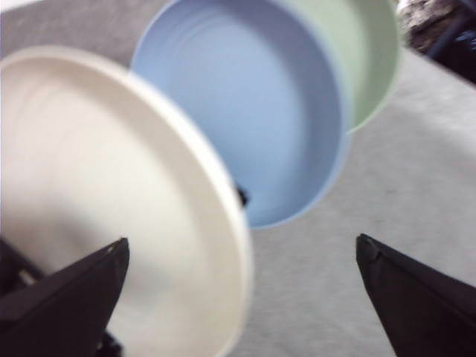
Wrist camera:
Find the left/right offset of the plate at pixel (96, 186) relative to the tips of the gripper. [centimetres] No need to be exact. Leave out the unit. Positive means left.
9
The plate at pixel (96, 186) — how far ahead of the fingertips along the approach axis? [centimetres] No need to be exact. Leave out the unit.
9
